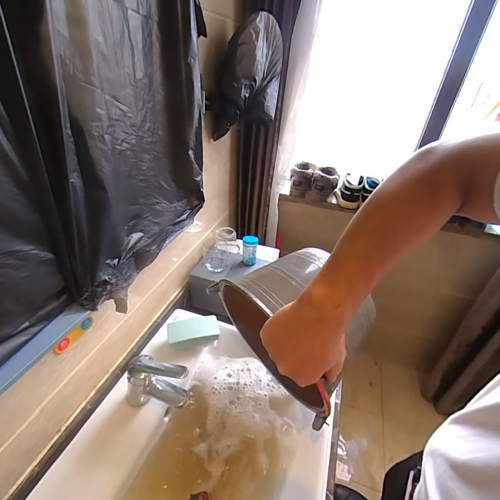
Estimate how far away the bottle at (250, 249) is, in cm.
89.1
